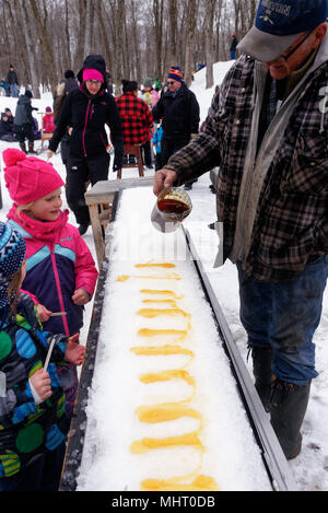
1. How far is the black rubber boot at [289, 415] from where the picture was taken? Tell me briefly.
Depth: 1.72 m.
2. Let me know whether the black rubber boot at [289, 415] exceeds 0.25 m in width. True or false?
False
3. From the camera, how far is the wooden plank at [114, 187]? Tell me briefly.
The camera is 3.11 m from the wooden plank at [114, 187].
